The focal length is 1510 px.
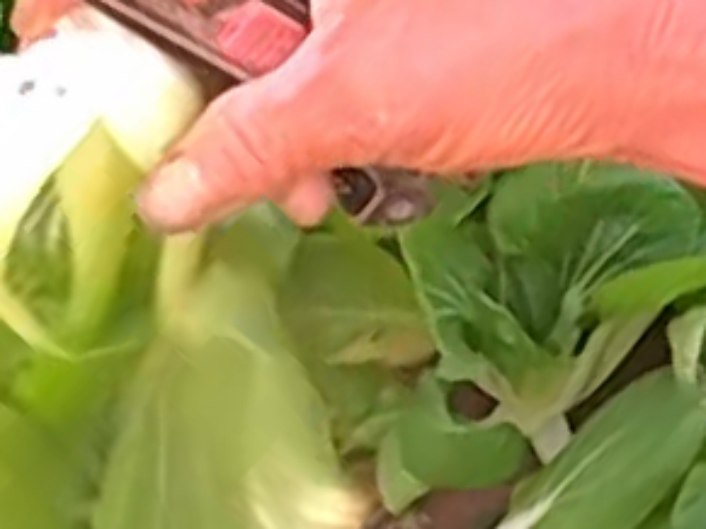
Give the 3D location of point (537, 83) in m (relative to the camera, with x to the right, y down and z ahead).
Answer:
(0.035, -0.034, 0.288)

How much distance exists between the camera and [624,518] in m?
0.68

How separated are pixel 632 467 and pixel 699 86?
41.1 centimetres

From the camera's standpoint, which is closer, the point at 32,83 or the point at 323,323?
the point at 32,83

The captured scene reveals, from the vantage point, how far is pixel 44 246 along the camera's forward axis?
34.8 cm

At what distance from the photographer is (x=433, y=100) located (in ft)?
0.94

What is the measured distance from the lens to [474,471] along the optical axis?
680 mm

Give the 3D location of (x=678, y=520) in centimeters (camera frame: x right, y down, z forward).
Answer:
(14.6, 11.5, 67.4)

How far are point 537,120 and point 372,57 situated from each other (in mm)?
35

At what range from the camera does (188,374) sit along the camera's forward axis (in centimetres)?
40.0

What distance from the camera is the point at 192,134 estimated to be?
12.07 inches

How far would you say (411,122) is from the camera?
0.29m

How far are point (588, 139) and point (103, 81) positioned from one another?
9.6 centimetres

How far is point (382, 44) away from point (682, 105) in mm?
61

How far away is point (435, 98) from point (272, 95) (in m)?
0.03

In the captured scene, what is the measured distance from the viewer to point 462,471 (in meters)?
0.68

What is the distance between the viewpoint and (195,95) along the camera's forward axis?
305 millimetres

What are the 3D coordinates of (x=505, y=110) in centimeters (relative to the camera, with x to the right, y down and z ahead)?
(2.9, -2.9, 28.9)

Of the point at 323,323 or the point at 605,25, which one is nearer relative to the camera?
the point at 605,25
